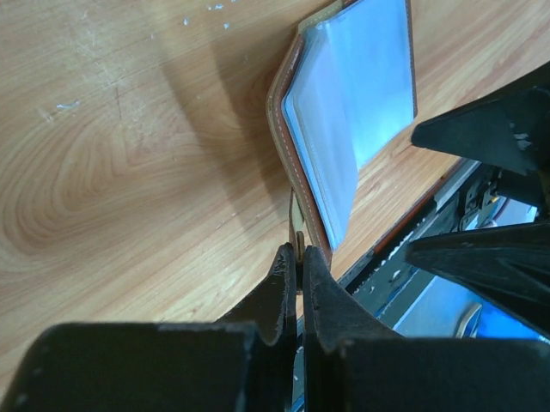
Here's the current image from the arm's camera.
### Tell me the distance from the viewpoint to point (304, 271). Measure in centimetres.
I'd say 11.3 centimetres.

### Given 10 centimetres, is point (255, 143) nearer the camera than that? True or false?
false

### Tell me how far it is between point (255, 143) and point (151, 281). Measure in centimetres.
The distance is about 8.2 centimetres.

